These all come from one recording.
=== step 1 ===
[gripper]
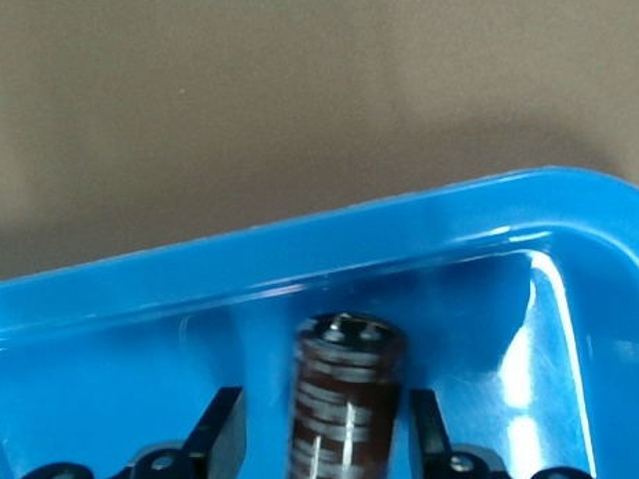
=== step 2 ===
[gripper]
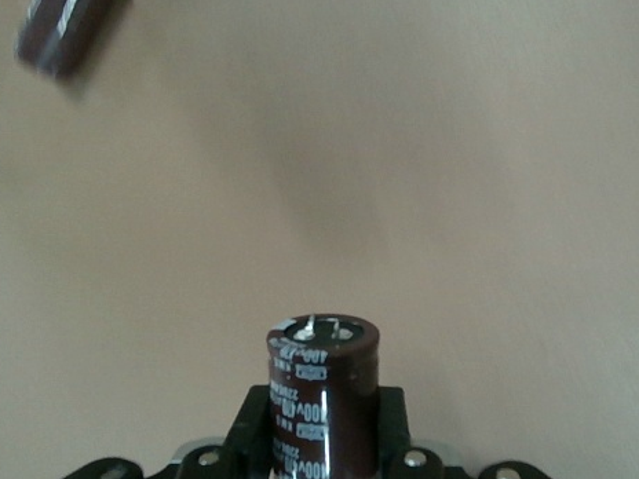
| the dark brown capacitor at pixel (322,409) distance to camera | 12.9 centimetres |
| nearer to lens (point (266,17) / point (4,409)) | point (266,17) |
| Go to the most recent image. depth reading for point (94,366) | 32.8 centimetres |
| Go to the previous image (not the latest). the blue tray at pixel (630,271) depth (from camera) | 11.5 centimetres |
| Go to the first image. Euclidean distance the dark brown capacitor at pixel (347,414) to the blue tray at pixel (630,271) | 7.5 centimetres |
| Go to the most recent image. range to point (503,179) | 22.9 centimetres |
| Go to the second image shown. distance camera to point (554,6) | 21.2 centimetres |
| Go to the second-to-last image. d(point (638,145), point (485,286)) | 5.6 centimetres |
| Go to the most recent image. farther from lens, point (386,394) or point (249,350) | point (249,350) |
